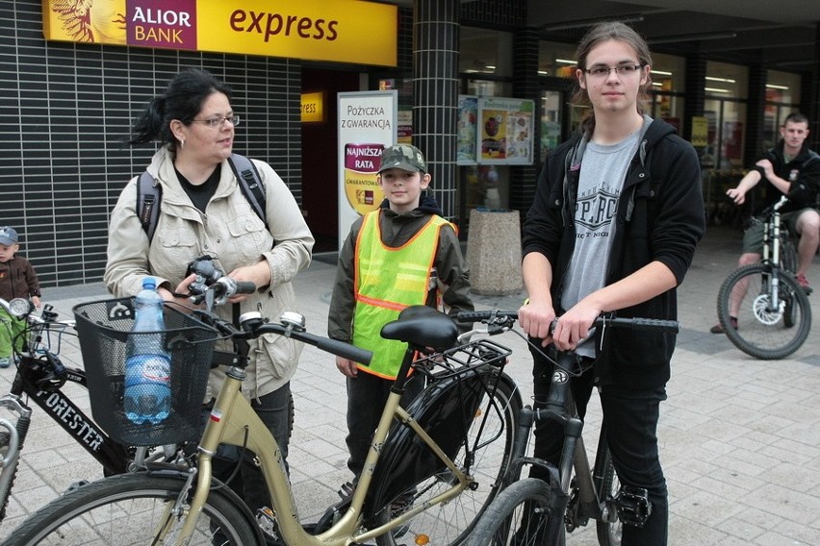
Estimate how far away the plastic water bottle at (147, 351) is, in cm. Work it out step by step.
Edge pixels: (147, 276), (147, 425)
Actual size ≈ 37.7 cm
Size in the image = 425 − 276 = 149 px
Focal length ≈ 850 px
Depth = focal length × actual size / size in the image = 850 × 37.7 / 149 = 215.1 cm
